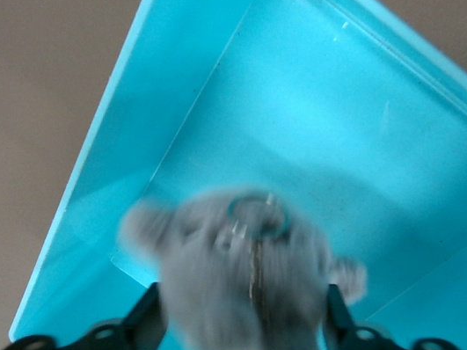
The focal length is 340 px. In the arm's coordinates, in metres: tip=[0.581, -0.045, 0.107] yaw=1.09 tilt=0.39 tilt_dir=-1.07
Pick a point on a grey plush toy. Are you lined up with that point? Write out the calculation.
Grey plush toy: at (241, 295)
Where the gripper would land: (244, 309)
Gap right in the picture ≈ 0.003 m
Gap up in the picture ≈ 0.018 m
Picture right, in the arm's axes = (cos(yaw), sin(yaw)) = (cos(1.09), sin(1.09)) = (0.462, 0.887)
Picture up, in the arm's axes = (-sin(yaw), cos(yaw)) = (-0.887, 0.462)
Move = gap right × picture right + gap up × picture up = 0.003 × (0.462, 0.887) + 0.018 × (-0.887, 0.462) = (-0.015, 0.011) m
Target = tip + move = (0.581, -0.045) + (-0.015, 0.011) = (0.566, -0.034) m
Length of the move = √((-0.015)² + 0.011²) = 0.019 m
Lined up (within 0.02 m)? 0.019 < 0.02, so yes
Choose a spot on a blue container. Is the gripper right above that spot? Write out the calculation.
Blue container: at (114, 134)
Where the gripper would land: (244, 309)
Gap right in the picture ≈ -0.071 m
Gap up in the picture ≈ 0.077 m
Picture right, in the arm's axes = (cos(yaw), sin(yaw)) = (cos(1.09), sin(1.09)) = (0.462, 0.887)
Picture up, in the arm's axes = (-sin(yaw), cos(yaw)) = (-0.887, 0.462)
Move = gap right × picture right + gap up × picture up = -0.071 × (0.462, 0.887) + 0.077 × (-0.887, 0.462) = (-0.101, -0.027) m
Target = tip + move = (0.581, -0.045) + (-0.101, -0.027) = (0.480, -0.072) m
Length of the move = √((-0.101)² + (-0.027)²) = 0.105 m
Lined up (within 0.02 m)? 0.105 ≥ 0.02, so no
